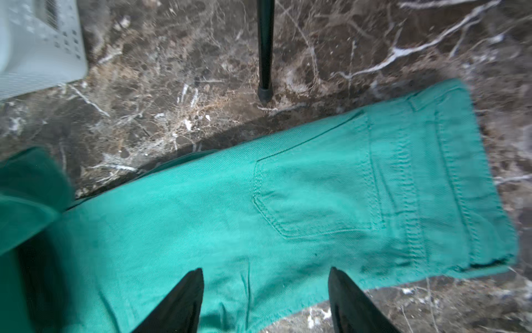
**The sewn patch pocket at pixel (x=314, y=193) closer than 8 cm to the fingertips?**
No.

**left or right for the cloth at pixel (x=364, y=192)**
Right.

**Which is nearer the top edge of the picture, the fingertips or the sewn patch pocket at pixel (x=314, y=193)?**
The sewn patch pocket at pixel (x=314, y=193).

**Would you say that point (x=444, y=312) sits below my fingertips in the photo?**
Yes.

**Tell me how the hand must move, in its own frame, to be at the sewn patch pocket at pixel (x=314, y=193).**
Right 6.0 cm / down 3.5 cm / forward 12.5 cm.

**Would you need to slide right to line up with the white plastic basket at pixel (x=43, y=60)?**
No.

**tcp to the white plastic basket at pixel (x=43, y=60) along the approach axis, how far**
18.6 cm.

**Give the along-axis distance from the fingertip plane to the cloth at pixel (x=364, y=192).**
10.3 cm.

